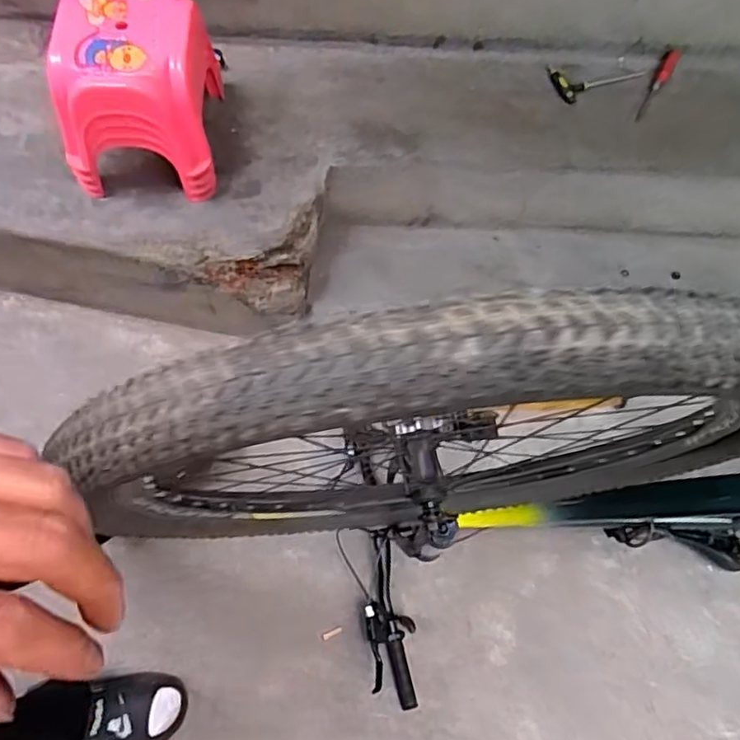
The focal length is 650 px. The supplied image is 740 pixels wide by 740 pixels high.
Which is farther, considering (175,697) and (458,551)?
(458,551)

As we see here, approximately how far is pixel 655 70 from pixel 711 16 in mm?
137

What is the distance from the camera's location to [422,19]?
1.33 m

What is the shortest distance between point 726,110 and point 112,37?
120.3 cm

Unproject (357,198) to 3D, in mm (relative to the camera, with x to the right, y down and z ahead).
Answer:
(-26, -350, 1338)

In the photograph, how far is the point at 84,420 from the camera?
392 millimetres

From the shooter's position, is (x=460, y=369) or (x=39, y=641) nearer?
(x=39, y=641)

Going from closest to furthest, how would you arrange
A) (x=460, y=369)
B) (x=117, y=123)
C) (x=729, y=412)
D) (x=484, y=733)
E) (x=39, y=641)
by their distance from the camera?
(x=39, y=641), (x=460, y=369), (x=729, y=412), (x=117, y=123), (x=484, y=733)

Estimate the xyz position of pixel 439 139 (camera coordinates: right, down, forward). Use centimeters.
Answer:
(13.4, -44.5, 127.0)

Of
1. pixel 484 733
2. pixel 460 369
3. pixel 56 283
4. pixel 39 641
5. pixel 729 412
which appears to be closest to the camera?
pixel 39 641

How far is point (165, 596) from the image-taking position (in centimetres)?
121.2

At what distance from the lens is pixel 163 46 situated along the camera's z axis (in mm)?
1069

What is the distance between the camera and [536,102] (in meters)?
1.37

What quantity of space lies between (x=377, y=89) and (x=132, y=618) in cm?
115.3

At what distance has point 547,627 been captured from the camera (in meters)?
1.24

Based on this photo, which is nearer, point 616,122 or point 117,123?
point 117,123

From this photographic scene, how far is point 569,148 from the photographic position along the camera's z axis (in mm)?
1333

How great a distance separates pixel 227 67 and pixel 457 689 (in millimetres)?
1298

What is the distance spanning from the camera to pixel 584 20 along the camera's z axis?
52.85 inches

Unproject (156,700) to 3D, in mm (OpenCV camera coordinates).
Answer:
(-364, 565, 1094)

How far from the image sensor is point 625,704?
1190mm

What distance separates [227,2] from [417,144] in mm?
445

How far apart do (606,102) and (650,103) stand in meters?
0.09
